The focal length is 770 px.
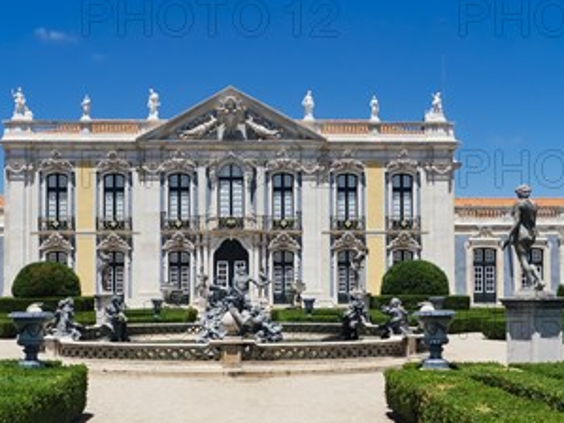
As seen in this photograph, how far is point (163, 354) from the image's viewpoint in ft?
44.4

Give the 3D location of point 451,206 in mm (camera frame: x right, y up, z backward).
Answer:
(8299, 198, -37958)

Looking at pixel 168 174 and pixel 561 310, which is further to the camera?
pixel 168 174

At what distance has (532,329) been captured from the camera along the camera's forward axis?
37.2 ft

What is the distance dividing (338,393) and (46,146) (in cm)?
2951

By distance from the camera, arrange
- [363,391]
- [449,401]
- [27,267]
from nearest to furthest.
1. [449,401]
2. [363,391]
3. [27,267]

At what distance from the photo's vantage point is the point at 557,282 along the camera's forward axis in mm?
37699

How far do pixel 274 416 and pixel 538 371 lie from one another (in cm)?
307

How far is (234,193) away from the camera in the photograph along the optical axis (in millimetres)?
37406

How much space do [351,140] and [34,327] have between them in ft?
95.6

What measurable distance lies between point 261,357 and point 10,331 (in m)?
11.9

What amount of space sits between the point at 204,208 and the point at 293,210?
431 centimetres

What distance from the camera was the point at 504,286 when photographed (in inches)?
1488

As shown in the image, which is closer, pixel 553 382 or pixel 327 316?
pixel 553 382

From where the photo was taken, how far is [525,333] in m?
11.4

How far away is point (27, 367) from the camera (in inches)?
368

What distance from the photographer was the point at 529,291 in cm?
1151

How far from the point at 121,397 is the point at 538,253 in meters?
31.3

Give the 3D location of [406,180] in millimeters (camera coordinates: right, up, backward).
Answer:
(6134, 1501, -38322)

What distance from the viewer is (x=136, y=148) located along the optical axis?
3744cm

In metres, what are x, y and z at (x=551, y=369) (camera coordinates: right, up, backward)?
(3.10, -1.81, -8.80)

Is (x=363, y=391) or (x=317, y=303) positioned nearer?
(x=363, y=391)

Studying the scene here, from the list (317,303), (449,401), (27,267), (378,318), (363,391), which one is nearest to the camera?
(449,401)
